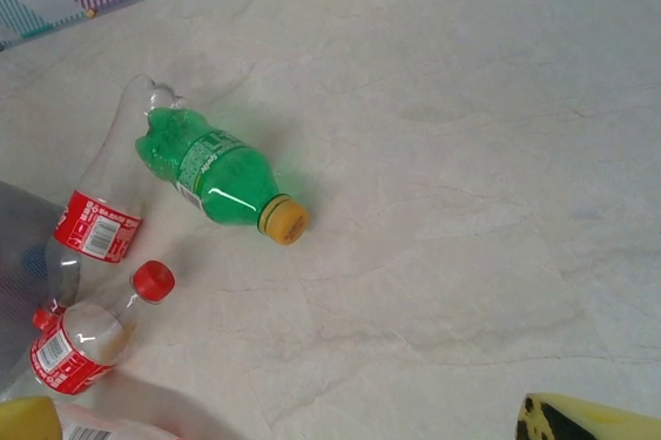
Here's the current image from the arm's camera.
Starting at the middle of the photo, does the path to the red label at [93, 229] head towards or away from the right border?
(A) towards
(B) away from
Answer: (B) away from
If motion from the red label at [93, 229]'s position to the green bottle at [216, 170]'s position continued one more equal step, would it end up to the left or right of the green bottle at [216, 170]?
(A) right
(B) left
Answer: (A) right
